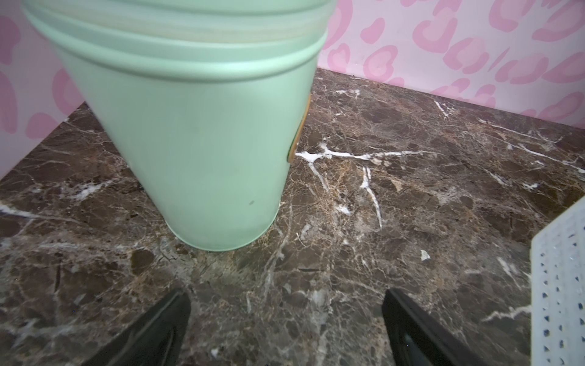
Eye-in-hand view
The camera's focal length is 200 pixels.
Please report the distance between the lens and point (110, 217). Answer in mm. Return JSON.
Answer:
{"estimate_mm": 160}
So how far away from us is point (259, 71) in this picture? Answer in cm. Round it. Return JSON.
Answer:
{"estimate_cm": 6}
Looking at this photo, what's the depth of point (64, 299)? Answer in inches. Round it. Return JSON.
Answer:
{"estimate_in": 5}
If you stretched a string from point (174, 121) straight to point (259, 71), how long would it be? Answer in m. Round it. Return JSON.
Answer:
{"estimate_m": 0.03}
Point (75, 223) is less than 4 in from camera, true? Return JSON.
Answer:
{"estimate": false}
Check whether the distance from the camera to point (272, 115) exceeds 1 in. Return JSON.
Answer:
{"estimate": true}
